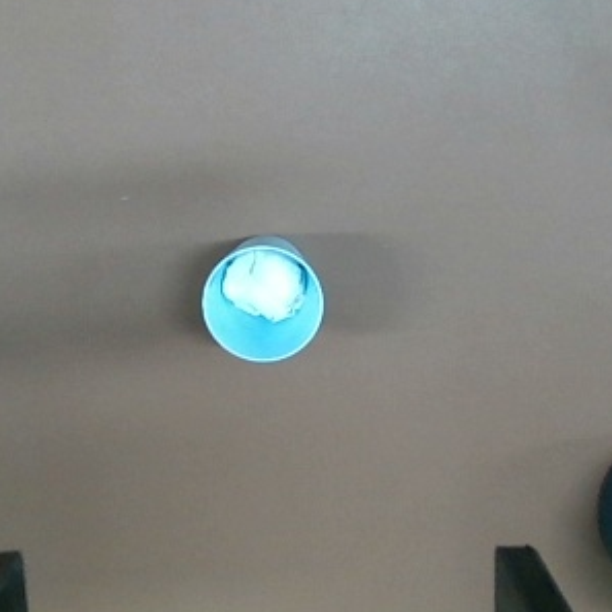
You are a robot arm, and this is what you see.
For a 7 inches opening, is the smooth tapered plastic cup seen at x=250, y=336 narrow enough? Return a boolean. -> True
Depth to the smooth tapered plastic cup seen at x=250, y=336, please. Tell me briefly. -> Roughly 21.7 inches.
